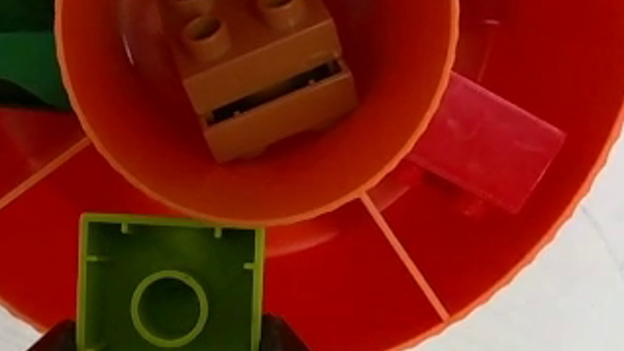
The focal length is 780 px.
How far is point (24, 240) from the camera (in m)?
0.173
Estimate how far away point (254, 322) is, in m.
0.131
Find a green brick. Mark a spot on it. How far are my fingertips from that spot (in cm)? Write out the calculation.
Where the fingertips would meet: at (173, 335), depth ≈ 14.9 cm
Green brick: at (167, 287), depth ≈ 13.7 cm
Forward = object depth − fingertip depth = 13.7 − 14.9 = -1.2 cm
Right of the fingertips ≈ -0.1 cm
Down from the fingertips ≈ -1.0 cm
Straight-line distance = √(forward² + right² + down²) = √((-1.2)² + (-0.1)² + (-1.0)²) = 1.6 cm
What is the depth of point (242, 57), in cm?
15.2
